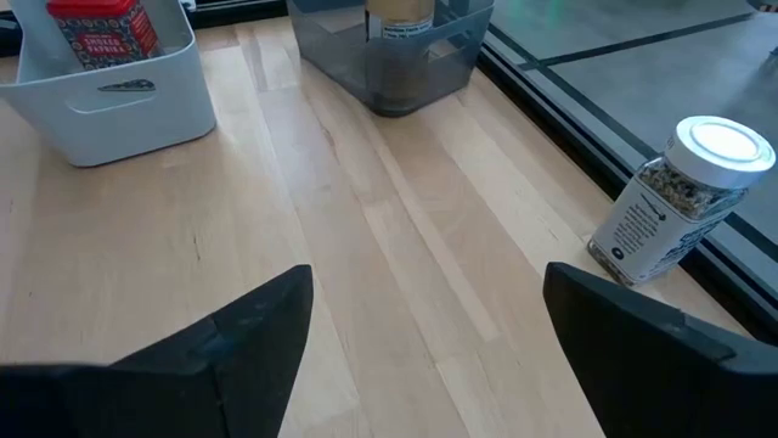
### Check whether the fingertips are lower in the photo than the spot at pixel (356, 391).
no

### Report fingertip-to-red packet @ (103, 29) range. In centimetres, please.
approximately 42.4 centimeters

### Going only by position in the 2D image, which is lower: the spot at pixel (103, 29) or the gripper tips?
the gripper tips

